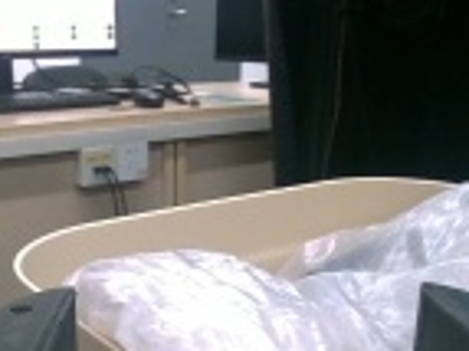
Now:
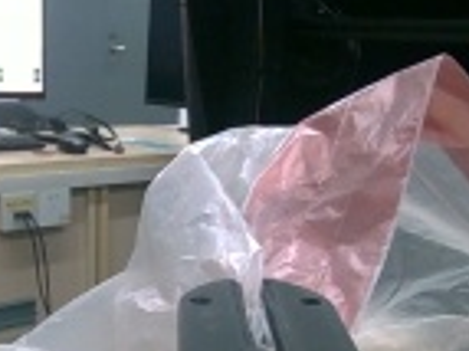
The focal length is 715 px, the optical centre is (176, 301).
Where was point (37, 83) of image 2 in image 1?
[110, 40]
